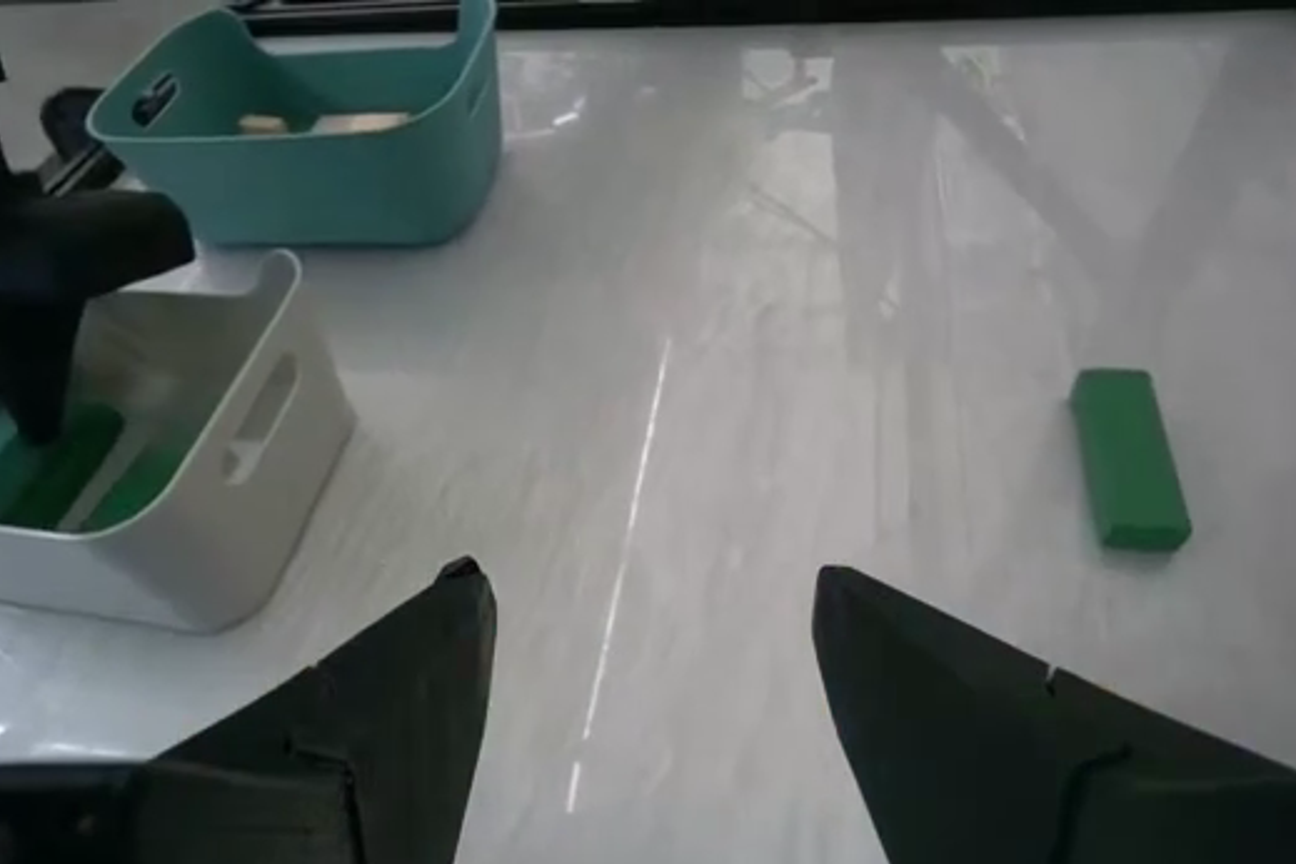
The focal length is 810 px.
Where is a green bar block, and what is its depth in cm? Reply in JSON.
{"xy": [1129, 465], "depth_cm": 30.5}
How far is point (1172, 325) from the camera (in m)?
0.37
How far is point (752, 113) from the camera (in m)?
0.51
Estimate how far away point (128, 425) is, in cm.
40.2
